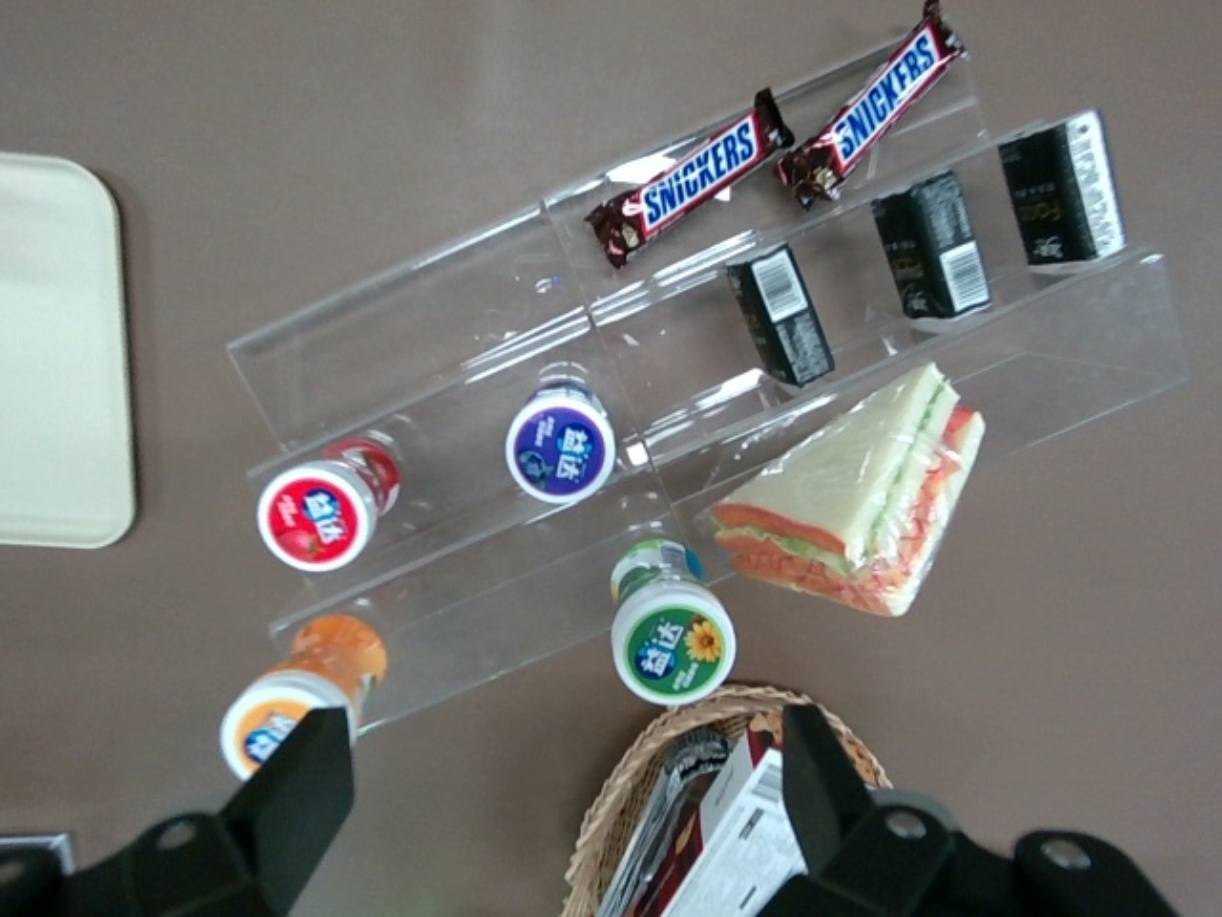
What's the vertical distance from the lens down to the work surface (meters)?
0.529 metres
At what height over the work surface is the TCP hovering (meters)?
0.388 metres
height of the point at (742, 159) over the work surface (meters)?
0.047 metres
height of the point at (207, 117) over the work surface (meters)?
0.000 metres
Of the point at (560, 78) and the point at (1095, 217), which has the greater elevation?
the point at (1095, 217)
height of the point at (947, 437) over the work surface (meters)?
0.179 metres
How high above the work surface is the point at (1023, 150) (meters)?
0.112 metres
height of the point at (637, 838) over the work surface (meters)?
0.062 metres
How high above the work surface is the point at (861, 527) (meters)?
0.248 metres
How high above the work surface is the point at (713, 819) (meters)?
0.101 metres
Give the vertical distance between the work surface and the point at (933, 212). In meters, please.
0.140 metres
